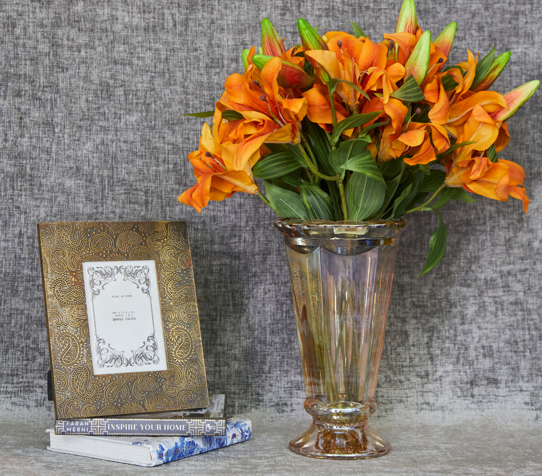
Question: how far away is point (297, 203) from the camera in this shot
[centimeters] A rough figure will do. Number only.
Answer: 116

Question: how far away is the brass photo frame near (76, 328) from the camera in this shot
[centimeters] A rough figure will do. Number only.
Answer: 117

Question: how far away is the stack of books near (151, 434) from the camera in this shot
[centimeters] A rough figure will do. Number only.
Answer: 114

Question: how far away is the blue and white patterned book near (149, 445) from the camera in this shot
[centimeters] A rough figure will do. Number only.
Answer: 110

